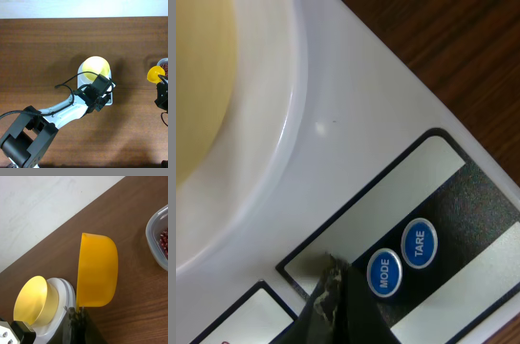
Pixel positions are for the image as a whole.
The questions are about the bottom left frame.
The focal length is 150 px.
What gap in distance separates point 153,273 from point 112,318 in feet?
0.368

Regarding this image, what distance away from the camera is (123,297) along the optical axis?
289mm

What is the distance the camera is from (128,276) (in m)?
0.303

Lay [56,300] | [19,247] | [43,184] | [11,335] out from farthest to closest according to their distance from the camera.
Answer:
[19,247] > [43,184] > [56,300] > [11,335]

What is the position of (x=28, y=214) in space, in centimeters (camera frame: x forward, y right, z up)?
(55.2, -20.4, 16.8)

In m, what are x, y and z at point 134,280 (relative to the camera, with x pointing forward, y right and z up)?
(0.290, 0.096, -0.039)

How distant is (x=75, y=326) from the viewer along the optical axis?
0.071 m

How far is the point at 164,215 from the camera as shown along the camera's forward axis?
23.3 cm

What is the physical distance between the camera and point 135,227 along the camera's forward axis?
0.351m

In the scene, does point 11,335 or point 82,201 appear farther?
point 82,201

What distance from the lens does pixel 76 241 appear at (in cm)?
47.8

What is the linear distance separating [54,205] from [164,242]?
0.412m

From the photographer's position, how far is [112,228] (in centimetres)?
39.9

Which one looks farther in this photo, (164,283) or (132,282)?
(132,282)

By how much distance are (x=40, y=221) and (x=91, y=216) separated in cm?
21.2

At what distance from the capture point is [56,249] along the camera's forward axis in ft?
1.769

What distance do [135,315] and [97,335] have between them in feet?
0.732
